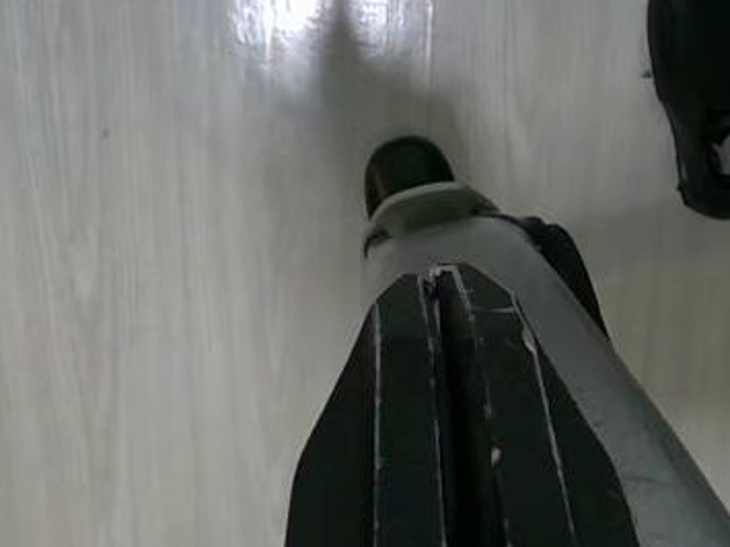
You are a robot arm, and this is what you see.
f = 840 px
Query: Depth estimate for point 278,264, please. Report lengths in centimeters.
Result: 67.1 cm.
Query: depth from camera for point 568,539
Report lengths in centimeters.
Result: 6.9 cm.
Query: For my depth test, please say which of point 537,171 and point 426,418 is the farther object.
Result: Point 537,171.
Query: I want to know how far point 214,457 is from the camera. Report lengths in centimeters.
Result: 72.6 cm.
Query: Give me the depth of point 223,344. Report lengths in centimeters.
Result: 69.3 cm.
Query: How far from point 223,344 is point 278,264 (centimeters)?
Result: 8.2 cm.
